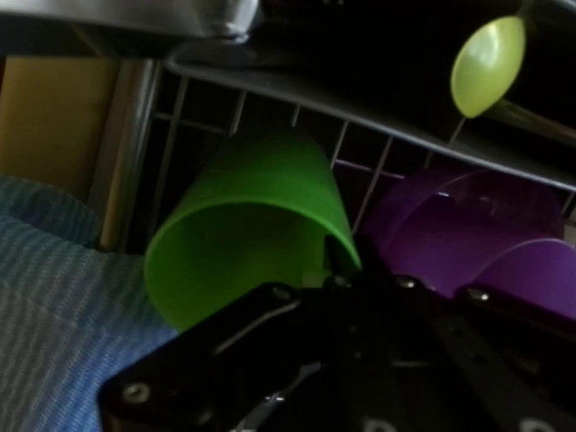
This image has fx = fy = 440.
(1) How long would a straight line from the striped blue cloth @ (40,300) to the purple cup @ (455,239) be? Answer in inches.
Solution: 7.4
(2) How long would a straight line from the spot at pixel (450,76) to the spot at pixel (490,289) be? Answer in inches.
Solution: 2.7
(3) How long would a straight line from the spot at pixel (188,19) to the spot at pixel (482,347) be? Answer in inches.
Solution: 4.1
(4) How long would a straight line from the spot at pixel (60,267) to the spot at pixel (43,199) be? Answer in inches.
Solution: 2.7
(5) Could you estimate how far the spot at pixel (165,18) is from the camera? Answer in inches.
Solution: 4.1
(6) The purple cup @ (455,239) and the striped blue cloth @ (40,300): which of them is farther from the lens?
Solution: purple cup
